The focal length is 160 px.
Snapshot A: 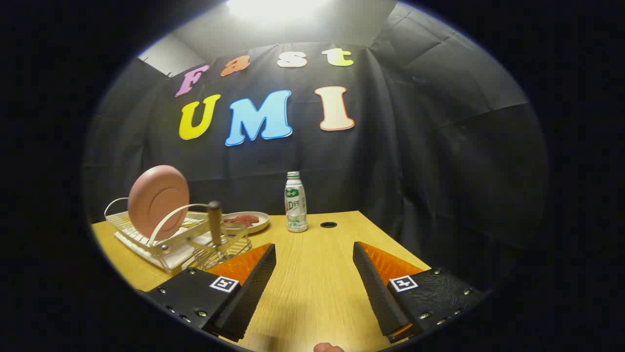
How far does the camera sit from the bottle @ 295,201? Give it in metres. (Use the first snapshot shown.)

0.430 meters

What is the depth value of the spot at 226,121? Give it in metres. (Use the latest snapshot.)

0.666 meters

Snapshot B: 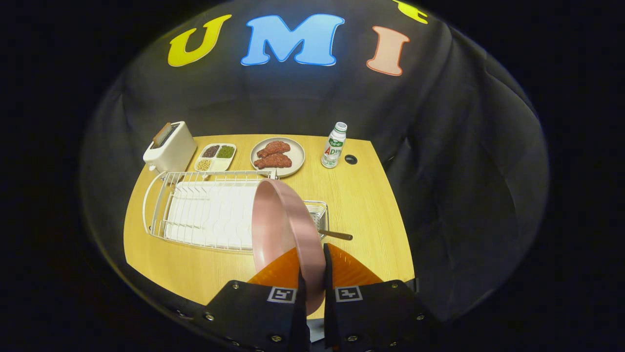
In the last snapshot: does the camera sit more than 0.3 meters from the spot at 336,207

yes

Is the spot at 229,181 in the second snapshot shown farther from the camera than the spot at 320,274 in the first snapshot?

yes

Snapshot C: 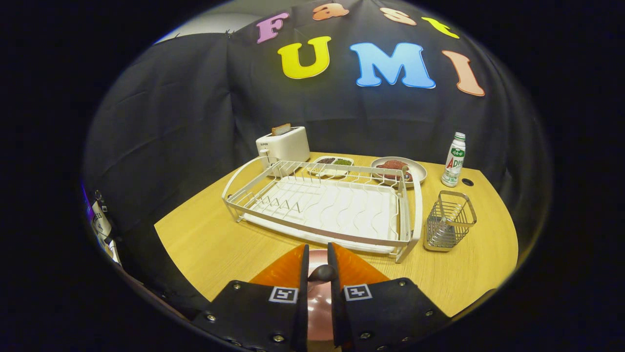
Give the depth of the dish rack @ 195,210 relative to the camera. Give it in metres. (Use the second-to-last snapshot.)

0.389 meters

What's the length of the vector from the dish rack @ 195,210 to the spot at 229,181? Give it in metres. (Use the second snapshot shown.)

0.166 meters

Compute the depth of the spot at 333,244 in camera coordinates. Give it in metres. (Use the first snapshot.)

0.342 meters

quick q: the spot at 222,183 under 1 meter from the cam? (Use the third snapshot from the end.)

yes

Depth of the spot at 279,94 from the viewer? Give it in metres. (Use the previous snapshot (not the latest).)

0.517 meters

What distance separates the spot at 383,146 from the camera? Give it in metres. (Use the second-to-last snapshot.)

0.829 meters

